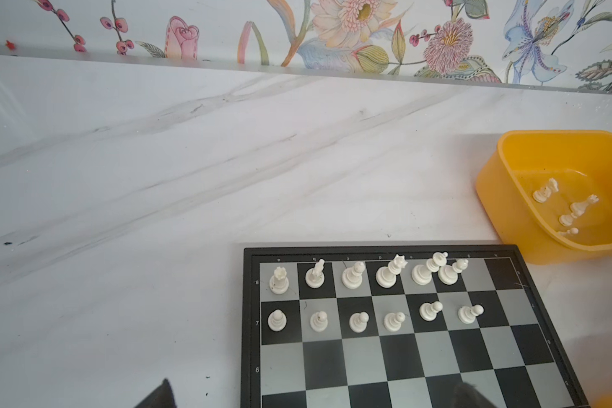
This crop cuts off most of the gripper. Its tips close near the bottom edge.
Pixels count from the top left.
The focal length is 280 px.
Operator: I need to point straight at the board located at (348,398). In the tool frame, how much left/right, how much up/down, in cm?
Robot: right by 3 / down by 13
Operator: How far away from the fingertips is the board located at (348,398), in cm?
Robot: 16
